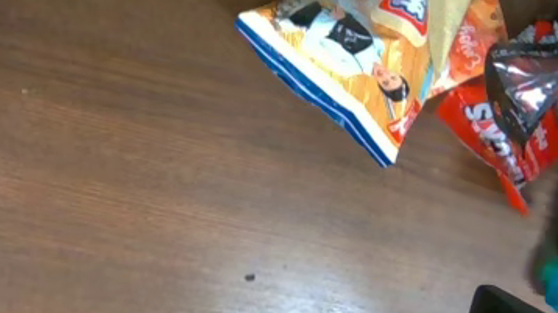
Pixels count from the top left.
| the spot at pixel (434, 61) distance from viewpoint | 32.9 cm |
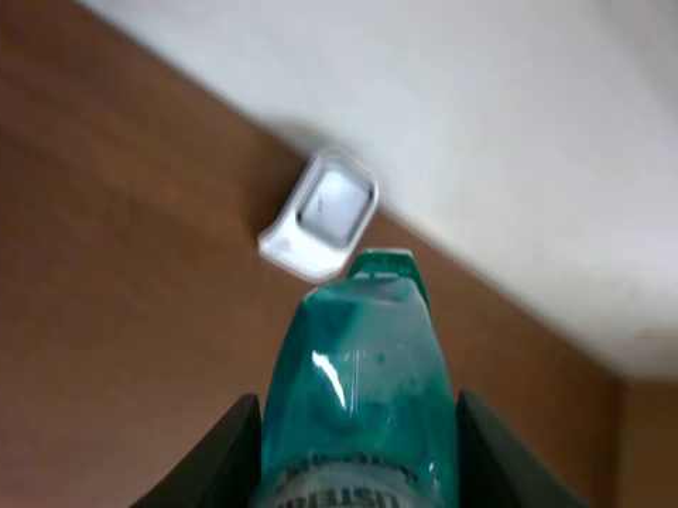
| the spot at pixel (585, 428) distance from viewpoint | 86.8 cm |
